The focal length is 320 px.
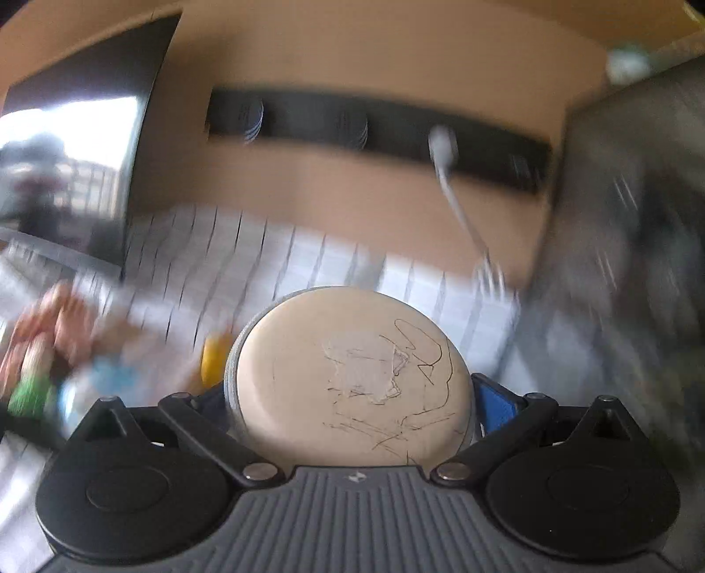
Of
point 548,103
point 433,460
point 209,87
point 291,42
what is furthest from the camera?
point 209,87

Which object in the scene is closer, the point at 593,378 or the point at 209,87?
the point at 593,378

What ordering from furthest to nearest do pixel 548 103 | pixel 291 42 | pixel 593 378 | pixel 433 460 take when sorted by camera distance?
pixel 291 42
pixel 548 103
pixel 593 378
pixel 433 460

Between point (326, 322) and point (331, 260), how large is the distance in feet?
1.093

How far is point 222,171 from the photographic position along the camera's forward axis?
45.4 centimetres

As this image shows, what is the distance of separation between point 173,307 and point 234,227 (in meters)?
0.153

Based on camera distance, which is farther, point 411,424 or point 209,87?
point 209,87

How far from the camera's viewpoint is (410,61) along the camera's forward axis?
329 mm

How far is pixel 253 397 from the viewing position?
89 mm

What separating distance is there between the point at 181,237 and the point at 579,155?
0.563 meters

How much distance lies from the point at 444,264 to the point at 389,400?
34.6cm

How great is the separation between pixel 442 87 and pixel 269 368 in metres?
0.393

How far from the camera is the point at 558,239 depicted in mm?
294

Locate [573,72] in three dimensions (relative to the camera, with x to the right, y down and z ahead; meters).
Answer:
(0.288, -0.294, 0.275)

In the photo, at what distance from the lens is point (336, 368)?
98mm

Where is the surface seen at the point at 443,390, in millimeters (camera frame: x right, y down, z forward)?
(29, 30, 100)

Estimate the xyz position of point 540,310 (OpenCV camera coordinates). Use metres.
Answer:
(0.204, 0.013, 0.314)

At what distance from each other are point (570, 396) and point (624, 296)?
0.093 m

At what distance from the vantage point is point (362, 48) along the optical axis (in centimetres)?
33.6

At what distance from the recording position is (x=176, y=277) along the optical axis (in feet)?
1.495

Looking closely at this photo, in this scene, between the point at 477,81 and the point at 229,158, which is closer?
the point at 477,81

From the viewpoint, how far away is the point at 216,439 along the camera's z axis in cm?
6.7

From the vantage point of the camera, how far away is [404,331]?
0.113 m
